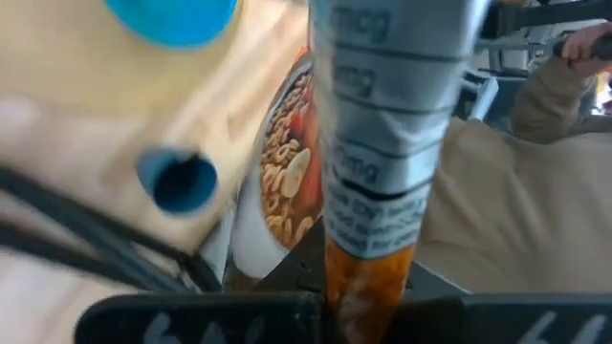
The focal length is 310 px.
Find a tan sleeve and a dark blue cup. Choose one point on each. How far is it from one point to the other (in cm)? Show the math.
Tan sleeve: at (535, 104), depth ≈ 68.0 cm
Dark blue cup: at (178, 182), depth ≈ 39.7 cm
Difference across the image ≈ 69.2 cm
Depth difference = 68.0 - 39.7 = 28.3 cm
Total distance = √(difference across the image² + depth difference²) = √(69.2² + 28.3²) = 74.8 cm
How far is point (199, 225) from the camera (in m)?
0.500
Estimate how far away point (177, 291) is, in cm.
32.5
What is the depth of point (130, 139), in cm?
39.3
